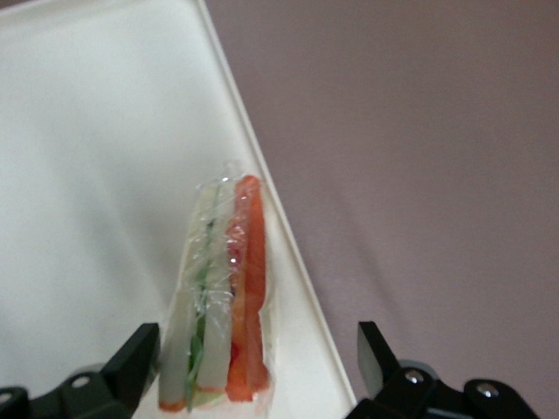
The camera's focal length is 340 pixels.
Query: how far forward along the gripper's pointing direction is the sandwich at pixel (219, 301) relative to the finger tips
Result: 1.1 cm
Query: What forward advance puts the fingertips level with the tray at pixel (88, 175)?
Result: 9.7 cm
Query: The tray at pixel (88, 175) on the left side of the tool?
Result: Yes
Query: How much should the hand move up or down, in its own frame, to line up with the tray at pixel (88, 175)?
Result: Up 6.7 cm
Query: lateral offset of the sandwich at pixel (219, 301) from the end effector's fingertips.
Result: Left 2.2 cm
